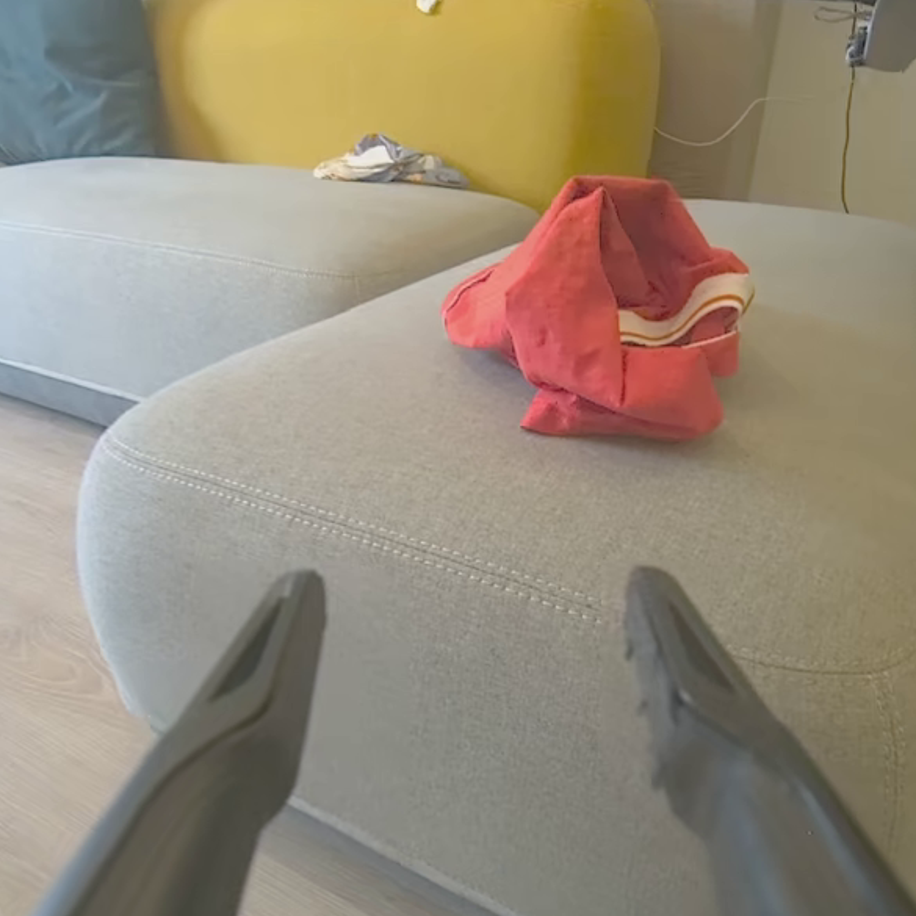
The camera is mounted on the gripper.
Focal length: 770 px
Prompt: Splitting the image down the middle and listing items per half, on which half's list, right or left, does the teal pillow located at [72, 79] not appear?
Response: right

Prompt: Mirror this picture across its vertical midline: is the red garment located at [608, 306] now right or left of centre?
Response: left

